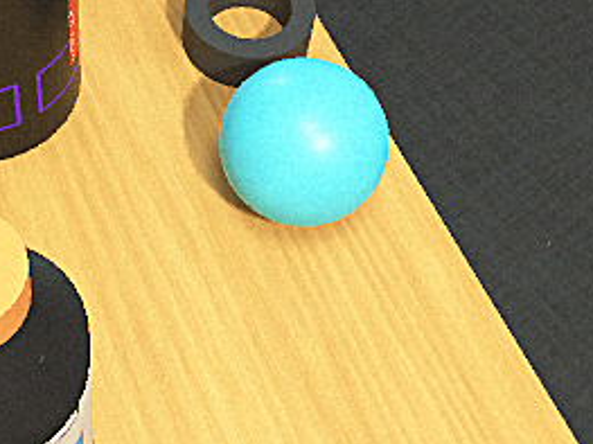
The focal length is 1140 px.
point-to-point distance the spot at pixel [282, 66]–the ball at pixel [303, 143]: 3.1 centimetres
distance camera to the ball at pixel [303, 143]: 35.6 centimetres
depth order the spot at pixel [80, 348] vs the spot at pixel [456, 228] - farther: the spot at pixel [456, 228]
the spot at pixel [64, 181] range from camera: 39.7 centimetres
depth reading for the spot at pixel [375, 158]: 36.9 centimetres
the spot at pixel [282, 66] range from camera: 37.1 centimetres
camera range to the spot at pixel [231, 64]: 41.6 centimetres
